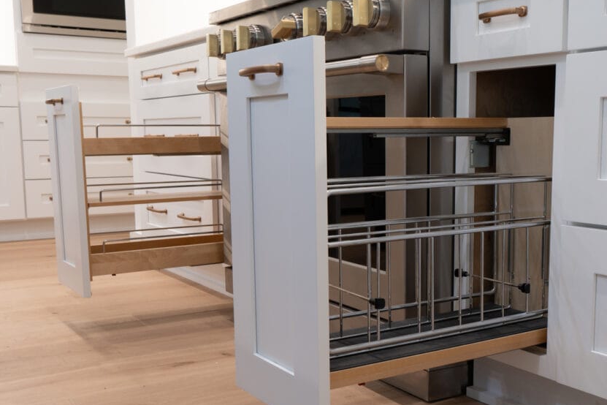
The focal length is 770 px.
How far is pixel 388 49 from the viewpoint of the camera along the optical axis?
1.63 meters

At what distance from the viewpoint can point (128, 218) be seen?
15.0ft

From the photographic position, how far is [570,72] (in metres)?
1.31

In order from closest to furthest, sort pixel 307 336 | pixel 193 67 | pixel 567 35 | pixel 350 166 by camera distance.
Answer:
pixel 307 336
pixel 567 35
pixel 350 166
pixel 193 67

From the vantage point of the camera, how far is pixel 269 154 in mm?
1183

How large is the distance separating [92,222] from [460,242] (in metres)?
3.28

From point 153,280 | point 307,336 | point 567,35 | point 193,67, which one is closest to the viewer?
point 307,336

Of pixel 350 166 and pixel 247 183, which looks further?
pixel 350 166

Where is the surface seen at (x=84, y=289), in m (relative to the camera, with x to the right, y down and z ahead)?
(-0.59, 0.24, 2.15)

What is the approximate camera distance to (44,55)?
428 cm

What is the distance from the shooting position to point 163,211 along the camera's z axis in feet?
9.69

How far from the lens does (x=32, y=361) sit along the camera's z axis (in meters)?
2.06

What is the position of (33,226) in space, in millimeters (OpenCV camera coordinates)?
(-1474, 140, 4422)

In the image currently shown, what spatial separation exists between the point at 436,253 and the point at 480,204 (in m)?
0.14

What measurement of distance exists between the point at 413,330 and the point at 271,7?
3.59ft

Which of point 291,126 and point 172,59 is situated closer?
point 291,126

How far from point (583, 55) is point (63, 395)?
1322mm

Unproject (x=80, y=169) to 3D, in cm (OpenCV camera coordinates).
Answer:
(-57, -8, 208)

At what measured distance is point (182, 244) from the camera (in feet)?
8.24

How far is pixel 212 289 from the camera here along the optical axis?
9.55 ft

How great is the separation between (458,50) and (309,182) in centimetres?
67

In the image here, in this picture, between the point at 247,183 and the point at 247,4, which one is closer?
the point at 247,183

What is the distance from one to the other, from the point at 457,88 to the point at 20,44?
3.20m
